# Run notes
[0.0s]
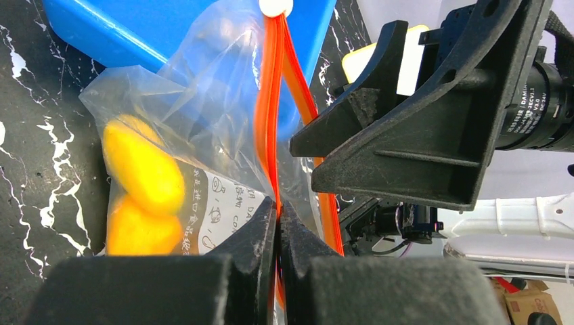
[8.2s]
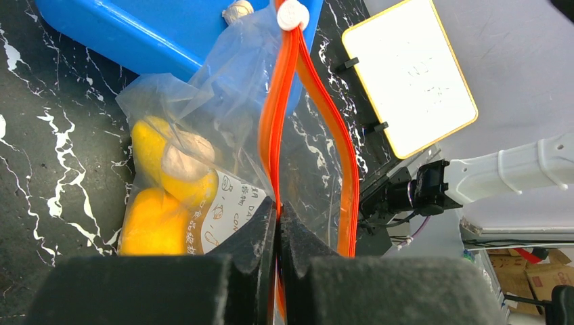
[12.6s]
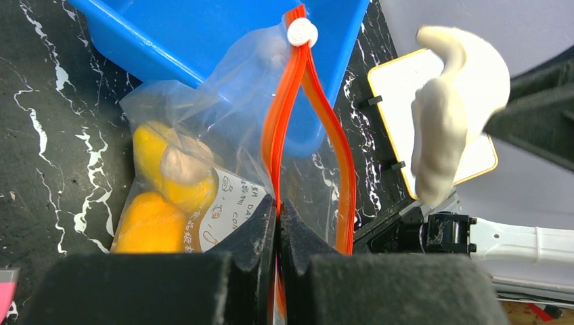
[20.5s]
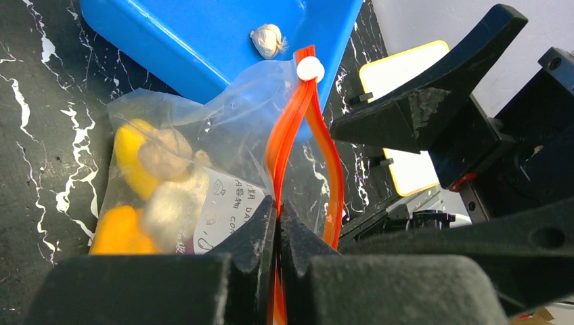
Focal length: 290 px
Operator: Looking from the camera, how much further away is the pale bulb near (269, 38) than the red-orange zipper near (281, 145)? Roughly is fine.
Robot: Looks like 32 cm.
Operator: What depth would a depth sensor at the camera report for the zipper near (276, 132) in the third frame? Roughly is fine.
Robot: About 13 cm from the camera.
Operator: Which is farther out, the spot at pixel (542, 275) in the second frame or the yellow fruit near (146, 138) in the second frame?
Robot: That's the spot at pixel (542, 275) in the second frame.
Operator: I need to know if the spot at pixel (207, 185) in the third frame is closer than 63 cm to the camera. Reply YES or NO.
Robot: YES
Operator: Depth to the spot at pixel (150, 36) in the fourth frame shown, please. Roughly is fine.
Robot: I'd say 27 cm.
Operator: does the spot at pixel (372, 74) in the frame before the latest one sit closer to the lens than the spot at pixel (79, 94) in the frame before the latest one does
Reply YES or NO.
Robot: NO
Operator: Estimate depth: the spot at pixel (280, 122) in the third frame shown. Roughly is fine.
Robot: The camera is 13 cm from the spot at pixel (280, 122) in the third frame shown.
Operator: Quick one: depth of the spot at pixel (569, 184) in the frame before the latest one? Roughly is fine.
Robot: The depth is 60 cm.
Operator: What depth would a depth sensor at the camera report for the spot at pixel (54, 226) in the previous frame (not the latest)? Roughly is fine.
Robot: Approximately 29 cm.
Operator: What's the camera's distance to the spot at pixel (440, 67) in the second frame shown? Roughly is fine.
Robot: About 61 cm from the camera.
